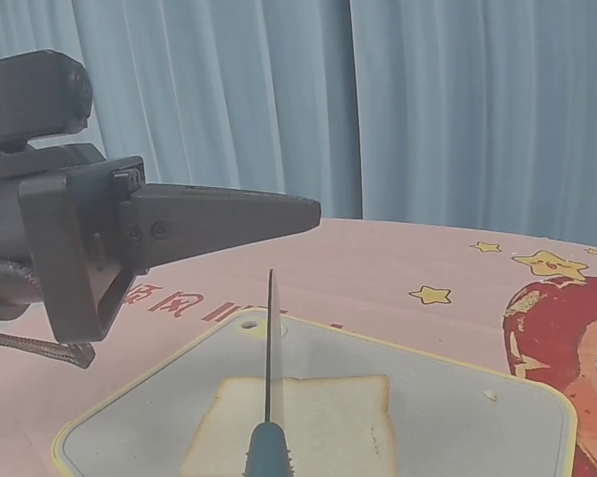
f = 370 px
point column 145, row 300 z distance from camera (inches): 14.6
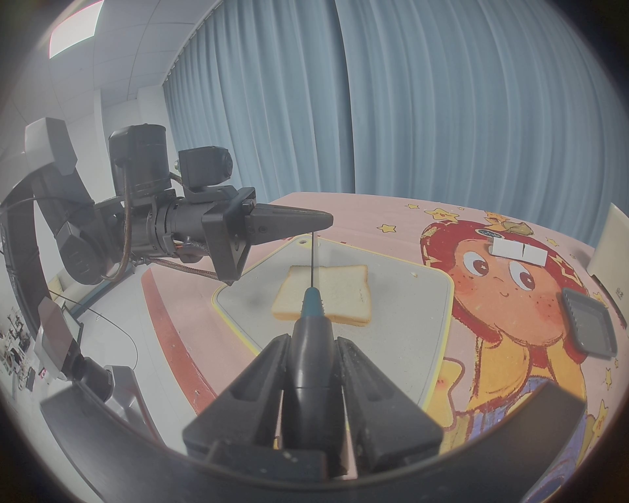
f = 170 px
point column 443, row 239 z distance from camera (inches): 9.9
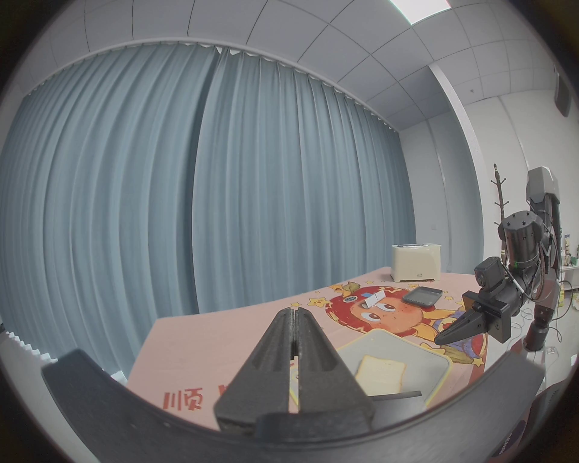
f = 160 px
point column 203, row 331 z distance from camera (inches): 13.2
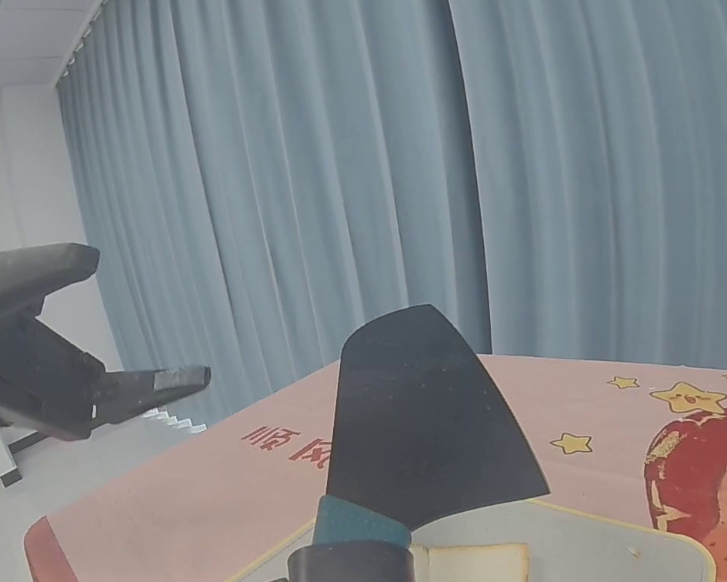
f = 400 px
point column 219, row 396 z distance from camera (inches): 85.2
